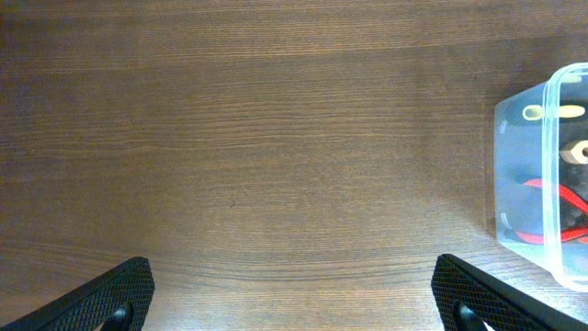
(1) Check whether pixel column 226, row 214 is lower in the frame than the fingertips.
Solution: No.
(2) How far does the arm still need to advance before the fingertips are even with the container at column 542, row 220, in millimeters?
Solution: 139 millimeters along the approach axis.
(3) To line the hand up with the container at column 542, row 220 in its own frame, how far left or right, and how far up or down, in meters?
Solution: Move 0.215 meters to the right and 0.083 meters down.
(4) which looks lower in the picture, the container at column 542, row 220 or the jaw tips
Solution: The jaw tips are lower in the picture.
